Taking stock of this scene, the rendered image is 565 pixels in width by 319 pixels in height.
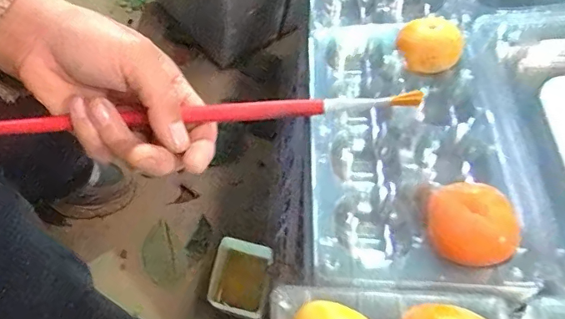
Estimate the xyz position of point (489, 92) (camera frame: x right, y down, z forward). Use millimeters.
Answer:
(177, -62, 465)

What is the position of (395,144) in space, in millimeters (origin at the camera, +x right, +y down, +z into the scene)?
(89, -14, 422)

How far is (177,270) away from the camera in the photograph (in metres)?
0.708

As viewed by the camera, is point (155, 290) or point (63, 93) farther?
point (155, 290)

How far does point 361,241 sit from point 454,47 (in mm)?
195

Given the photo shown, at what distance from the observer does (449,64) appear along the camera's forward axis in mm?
467

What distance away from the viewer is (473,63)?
1.568 feet

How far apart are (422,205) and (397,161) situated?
55mm

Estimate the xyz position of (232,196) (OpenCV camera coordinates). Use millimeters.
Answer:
(-86, 60, 782)

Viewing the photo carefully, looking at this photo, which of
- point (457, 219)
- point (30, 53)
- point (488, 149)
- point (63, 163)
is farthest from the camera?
point (63, 163)

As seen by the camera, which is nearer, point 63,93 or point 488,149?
point 63,93

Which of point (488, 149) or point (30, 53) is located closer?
point (30, 53)

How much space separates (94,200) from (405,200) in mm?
476

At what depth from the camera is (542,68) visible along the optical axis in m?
0.490

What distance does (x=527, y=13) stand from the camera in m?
0.503

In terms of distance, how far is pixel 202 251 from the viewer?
2.388 ft

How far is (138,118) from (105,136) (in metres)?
0.025

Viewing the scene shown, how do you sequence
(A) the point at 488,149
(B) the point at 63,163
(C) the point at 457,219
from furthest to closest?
(B) the point at 63,163 > (A) the point at 488,149 > (C) the point at 457,219

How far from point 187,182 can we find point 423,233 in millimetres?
468

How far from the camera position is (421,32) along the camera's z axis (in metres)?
0.467

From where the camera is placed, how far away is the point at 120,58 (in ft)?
0.755

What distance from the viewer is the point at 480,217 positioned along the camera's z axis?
35.9cm

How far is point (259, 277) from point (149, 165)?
489mm
